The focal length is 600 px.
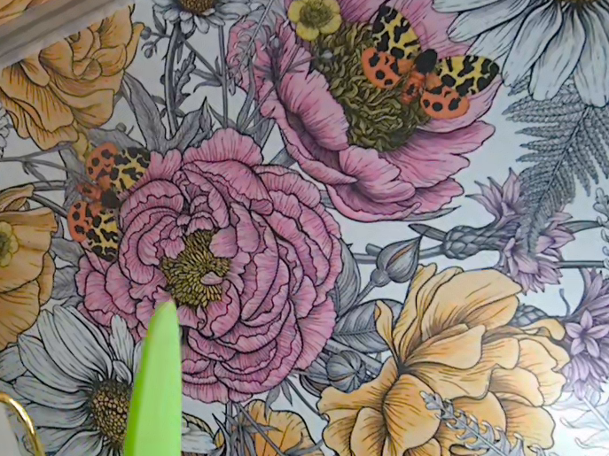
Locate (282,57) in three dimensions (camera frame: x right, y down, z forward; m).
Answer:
(-0.036, -0.205, 0.793)

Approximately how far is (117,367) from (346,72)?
482 mm

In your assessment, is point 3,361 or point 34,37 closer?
point 34,37

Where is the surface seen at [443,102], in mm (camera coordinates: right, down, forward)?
(154, -145, 818)

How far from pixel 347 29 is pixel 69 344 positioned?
0.545 m

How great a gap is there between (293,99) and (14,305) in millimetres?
474

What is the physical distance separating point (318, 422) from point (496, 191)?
35.4 centimetres

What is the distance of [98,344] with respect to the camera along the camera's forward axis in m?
0.810

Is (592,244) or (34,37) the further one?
(592,244)

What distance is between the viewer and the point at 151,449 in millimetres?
99

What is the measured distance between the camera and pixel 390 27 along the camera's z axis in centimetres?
80.2

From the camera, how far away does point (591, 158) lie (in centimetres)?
84.1

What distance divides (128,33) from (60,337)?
0.412 metres

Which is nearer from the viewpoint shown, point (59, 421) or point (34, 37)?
point (34, 37)

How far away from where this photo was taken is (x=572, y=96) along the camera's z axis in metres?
0.831

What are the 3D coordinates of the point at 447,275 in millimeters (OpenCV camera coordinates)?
(162, 55, 842)

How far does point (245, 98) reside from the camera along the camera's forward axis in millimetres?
794

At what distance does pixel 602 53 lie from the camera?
829 mm

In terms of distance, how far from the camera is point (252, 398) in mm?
837

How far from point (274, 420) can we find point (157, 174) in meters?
0.351

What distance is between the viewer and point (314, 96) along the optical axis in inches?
31.58
